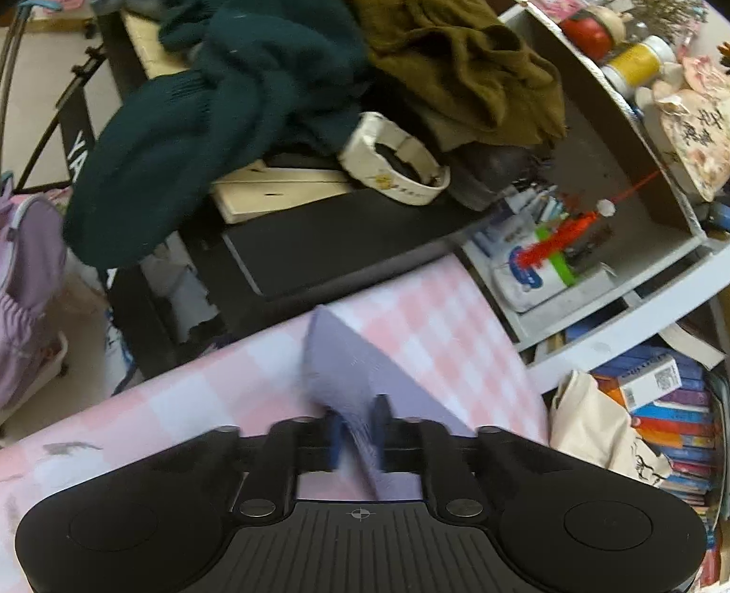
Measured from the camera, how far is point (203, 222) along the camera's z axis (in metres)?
0.17

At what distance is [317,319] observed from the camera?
18.3 centimetres

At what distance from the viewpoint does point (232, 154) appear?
157 mm

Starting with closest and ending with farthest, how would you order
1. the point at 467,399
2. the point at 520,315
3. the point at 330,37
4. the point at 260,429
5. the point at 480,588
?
the point at 480,588
the point at 260,429
the point at 330,37
the point at 467,399
the point at 520,315

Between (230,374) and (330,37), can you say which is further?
(330,37)

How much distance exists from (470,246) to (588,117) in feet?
1.21

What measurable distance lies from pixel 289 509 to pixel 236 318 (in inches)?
4.94

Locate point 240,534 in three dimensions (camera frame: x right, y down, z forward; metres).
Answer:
(-0.022, 0.041, 0.049)

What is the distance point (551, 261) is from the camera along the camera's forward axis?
1.321ft

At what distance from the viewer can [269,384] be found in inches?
5.75

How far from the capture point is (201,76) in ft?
0.51

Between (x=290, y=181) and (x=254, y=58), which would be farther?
(x=290, y=181)

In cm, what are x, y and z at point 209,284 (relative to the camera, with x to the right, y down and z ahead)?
(-8.1, -0.7, 17.3)

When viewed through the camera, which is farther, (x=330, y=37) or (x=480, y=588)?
(x=330, y=37)

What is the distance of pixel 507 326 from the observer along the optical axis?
448mm

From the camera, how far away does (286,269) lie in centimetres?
17.6

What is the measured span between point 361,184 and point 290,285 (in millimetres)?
112

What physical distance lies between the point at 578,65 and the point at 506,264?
30.8 cm

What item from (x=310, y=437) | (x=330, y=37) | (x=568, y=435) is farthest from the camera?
(x=568, y=435)

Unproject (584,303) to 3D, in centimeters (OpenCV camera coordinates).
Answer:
(29.0, 0.5, 40.5)

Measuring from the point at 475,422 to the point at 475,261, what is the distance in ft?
0.83

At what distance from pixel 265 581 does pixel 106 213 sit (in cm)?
19.8

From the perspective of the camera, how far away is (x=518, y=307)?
0.45 m
